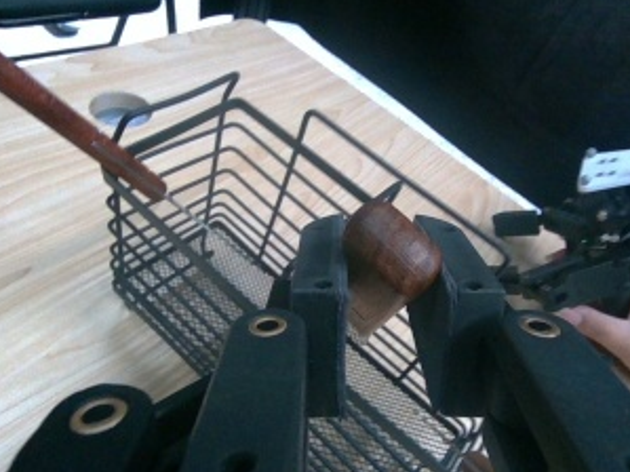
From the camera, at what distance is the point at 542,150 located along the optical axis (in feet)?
3.861

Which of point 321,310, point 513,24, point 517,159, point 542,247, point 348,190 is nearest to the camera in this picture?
point 321,310

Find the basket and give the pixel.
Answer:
[205, 199]

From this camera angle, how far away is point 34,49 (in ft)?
4.124

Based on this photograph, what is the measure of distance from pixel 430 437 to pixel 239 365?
0.245 m

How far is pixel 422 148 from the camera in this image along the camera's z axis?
0.492 meters

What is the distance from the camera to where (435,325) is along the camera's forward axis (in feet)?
0.274

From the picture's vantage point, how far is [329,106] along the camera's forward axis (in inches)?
19.34

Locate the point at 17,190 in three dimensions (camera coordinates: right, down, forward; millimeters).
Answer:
(-202, -31, 319)

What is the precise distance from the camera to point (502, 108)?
47.29 inches

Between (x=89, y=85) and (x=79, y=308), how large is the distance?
0.746 ft

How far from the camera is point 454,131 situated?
133.0cm

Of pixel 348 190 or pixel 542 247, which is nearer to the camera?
pixel 348 190

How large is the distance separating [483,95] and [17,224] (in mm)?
1186

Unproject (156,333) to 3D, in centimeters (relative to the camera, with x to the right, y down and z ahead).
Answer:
(-9.5, 5.9, 27.9)

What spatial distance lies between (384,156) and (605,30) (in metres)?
0.859

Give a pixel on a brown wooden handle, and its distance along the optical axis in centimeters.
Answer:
(392,247), 8.5 centimeters

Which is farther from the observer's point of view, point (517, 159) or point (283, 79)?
point (517, 159)

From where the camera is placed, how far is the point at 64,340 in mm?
263
